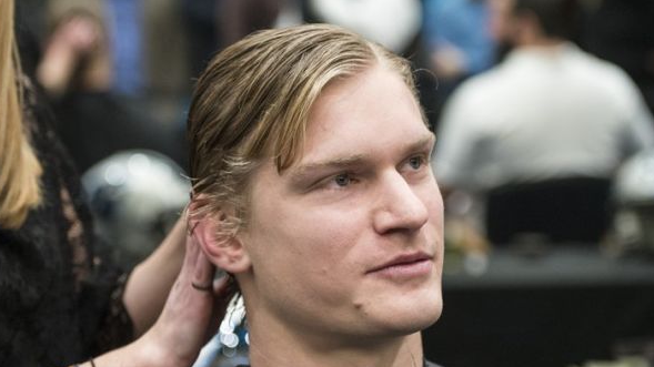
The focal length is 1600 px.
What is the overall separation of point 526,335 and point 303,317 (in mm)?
2524

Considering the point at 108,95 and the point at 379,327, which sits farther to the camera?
the point at 108,95

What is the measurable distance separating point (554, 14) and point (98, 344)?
2.94m

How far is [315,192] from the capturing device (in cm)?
150

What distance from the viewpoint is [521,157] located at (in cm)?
462

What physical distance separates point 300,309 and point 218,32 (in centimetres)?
558

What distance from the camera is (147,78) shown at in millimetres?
7083

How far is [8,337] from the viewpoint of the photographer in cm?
174

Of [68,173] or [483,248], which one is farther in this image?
[483,248]

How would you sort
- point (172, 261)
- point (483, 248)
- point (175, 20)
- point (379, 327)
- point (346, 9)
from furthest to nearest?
point (175, 20), point (346, 9), point (483, 248), point (172, 261), point (379, 327)

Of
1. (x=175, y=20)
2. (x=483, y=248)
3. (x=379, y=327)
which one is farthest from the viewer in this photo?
(x=175, y=20)

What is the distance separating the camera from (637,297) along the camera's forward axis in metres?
4.04

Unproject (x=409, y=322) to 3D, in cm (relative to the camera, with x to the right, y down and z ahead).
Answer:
(8, 13, 148)

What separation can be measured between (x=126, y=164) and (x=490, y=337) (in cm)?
100

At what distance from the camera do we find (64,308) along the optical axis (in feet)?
6.01

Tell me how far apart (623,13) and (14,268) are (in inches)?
175

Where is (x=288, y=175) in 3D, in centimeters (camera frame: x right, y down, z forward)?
(-4, -1, 150)

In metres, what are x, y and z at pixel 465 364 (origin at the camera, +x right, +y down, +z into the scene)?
(0.34, 0.45, 3.96)

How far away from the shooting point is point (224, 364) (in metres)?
2.88

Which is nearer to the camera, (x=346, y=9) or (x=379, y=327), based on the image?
(x=379, y=327)

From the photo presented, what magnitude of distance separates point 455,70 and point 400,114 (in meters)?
4.58

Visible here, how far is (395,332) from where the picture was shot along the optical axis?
1492 mm

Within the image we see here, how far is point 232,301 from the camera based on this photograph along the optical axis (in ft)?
5.40
